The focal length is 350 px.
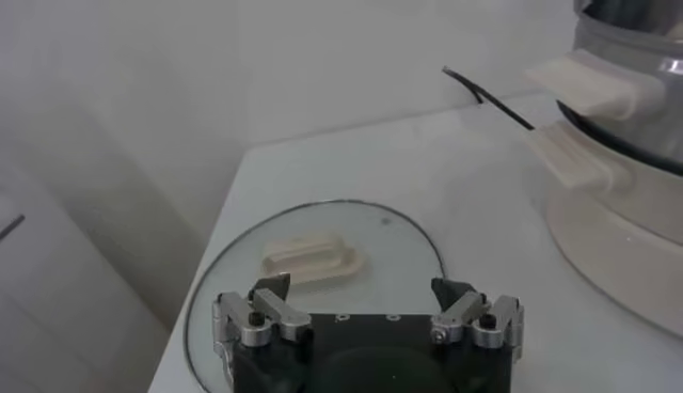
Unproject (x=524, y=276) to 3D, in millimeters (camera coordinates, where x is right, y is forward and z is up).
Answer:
(180, 347, -77)

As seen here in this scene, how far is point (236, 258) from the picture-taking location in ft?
1.42

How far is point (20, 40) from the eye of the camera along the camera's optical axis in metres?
0.55

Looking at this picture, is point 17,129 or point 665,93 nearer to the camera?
point 665,93

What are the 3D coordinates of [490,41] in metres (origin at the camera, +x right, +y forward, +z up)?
(0.246, 0.583, 0.262)

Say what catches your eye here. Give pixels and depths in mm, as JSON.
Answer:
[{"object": "steamer", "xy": [630, 128], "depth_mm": 236}]

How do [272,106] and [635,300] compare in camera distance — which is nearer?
[635,300]

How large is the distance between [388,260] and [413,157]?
21.3 cm

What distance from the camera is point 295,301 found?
1.197 feet

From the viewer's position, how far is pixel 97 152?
0.66 m

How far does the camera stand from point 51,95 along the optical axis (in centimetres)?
59.7

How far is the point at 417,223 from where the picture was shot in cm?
43.1

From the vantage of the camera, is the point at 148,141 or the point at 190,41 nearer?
the point at 190,41

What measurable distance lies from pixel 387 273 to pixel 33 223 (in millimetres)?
523

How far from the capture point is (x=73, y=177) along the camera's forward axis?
2.275 ft

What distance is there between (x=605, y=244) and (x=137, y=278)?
3.111 ft

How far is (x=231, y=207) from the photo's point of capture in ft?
1.74

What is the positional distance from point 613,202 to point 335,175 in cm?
35.6
